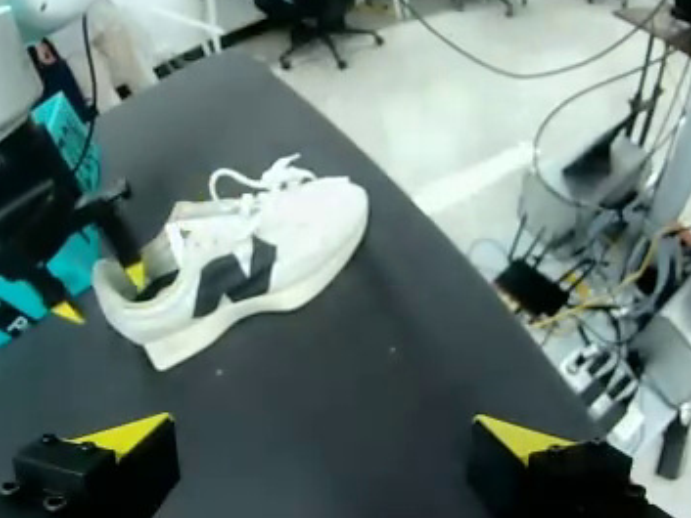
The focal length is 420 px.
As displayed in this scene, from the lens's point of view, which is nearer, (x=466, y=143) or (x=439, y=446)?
(x=439, y=446)

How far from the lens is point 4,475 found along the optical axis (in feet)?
1.05

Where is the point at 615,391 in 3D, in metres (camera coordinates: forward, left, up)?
(0.813, -0.661, -0.319)

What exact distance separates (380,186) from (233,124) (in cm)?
31.6

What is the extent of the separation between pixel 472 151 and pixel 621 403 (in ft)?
3.96

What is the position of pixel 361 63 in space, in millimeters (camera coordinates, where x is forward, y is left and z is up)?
(2357, -107, 1210)

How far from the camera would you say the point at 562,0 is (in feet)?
9.05

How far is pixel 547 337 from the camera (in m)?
0.97

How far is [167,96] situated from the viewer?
0.81 metres

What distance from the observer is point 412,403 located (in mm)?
329

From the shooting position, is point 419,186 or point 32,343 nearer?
point 32,343

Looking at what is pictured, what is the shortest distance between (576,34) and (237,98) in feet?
9.19

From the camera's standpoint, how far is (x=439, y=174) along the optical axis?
5.314 ft

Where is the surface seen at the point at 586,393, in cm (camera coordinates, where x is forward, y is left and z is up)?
(83.7, -58.4, -32.1)

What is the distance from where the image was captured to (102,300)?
0.33 m

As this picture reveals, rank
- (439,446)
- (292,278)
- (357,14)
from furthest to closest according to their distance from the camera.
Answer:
(357,14), (292,278), (439,446)

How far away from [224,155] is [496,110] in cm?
165.8

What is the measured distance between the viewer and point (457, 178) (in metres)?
1.59

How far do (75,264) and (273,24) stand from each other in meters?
3.17

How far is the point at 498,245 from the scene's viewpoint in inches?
47.38

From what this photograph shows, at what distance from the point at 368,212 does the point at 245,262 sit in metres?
0.17

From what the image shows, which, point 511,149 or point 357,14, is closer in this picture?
point 511,149

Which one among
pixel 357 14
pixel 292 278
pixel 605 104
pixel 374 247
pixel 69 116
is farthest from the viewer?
pixel 357 14
